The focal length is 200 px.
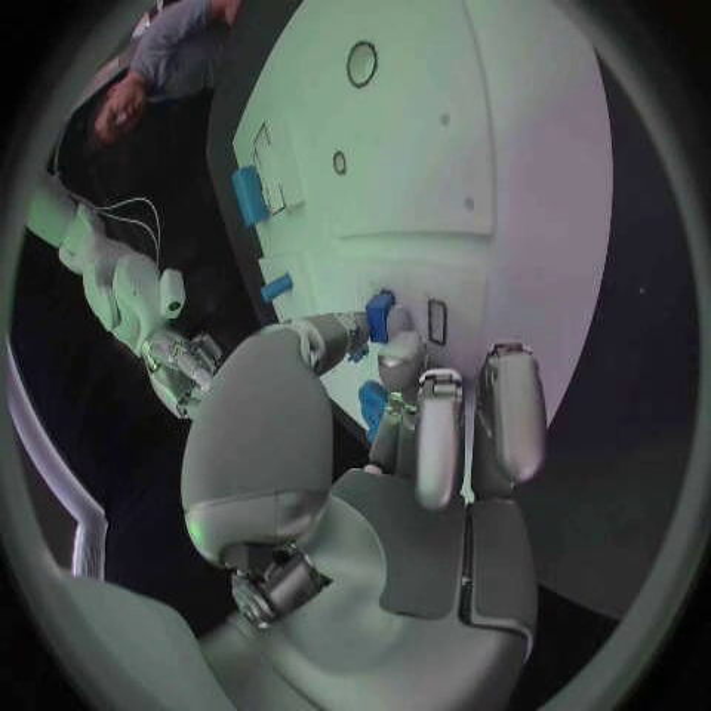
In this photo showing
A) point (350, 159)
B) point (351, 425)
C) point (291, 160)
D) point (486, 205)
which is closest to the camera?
point (486, 205)

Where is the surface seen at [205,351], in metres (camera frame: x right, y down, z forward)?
(-0.228, -0.004, 0.249)

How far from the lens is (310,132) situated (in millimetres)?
108

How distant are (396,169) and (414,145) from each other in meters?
0.01

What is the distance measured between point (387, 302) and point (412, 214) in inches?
1.79

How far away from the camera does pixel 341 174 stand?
0.11 metres

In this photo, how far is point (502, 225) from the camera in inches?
2.59

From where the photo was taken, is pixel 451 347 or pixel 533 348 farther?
pixel 451 347

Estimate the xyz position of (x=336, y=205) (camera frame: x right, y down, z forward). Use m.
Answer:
(-0.015, -0.083, 0.124)

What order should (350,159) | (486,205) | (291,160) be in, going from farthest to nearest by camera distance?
1. (291,160)
2. (350,159)
3. (486,205)

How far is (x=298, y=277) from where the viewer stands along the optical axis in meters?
0.22

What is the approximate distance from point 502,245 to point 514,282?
0.047ft

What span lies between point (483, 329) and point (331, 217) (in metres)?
0.12

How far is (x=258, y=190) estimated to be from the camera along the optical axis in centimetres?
18.6

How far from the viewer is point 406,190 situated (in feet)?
0.28

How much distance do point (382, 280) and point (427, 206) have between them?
52 millimetres

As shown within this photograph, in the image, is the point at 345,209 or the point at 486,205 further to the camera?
the point at 345,209

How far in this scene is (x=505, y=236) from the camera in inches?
2.63

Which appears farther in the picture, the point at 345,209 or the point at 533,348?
the point at 345,209

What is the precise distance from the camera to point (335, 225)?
0.13 m

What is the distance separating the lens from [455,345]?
10.8cm

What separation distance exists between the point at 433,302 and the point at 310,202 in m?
0.12

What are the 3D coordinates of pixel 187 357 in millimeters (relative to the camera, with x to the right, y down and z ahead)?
(-221, 3, 204)
